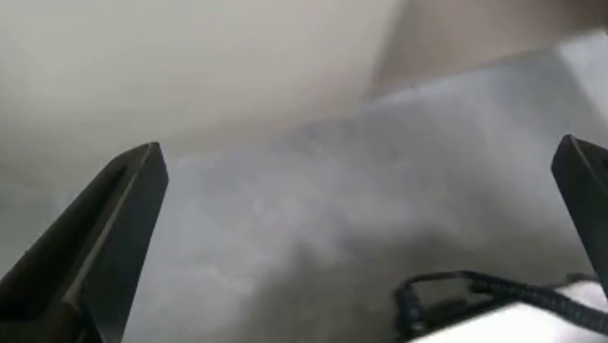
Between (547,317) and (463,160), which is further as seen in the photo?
(463,160)

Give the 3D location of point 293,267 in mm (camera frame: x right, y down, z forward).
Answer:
(-14, 139, 753)

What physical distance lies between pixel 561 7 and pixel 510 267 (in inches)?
15.03

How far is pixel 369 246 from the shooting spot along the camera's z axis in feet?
2.510

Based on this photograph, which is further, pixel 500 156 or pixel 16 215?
pixel 500 156

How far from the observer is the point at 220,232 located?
75.9cm

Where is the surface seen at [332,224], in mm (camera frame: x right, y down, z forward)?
(43, 78, 769)

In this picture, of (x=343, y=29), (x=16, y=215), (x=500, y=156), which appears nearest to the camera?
(x=343, y=29)

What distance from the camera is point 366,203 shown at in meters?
0.778

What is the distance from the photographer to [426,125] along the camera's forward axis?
2.658ft

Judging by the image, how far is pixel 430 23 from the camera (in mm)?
711

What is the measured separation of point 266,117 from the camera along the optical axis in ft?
2.019

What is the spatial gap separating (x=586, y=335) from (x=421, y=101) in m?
0.433

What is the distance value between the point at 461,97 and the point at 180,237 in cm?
48.1

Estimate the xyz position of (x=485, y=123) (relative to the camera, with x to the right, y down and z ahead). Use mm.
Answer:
(287, -75, 815)

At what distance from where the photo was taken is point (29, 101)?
414mm

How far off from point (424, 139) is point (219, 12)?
0.502 metres

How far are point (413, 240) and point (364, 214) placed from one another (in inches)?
3.20

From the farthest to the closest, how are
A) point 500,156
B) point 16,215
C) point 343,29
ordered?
point 500,156, point 16,215, point 343,29

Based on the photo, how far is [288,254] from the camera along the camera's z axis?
756 mm

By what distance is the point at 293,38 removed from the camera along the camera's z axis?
0.446m

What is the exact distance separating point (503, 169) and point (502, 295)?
333mm
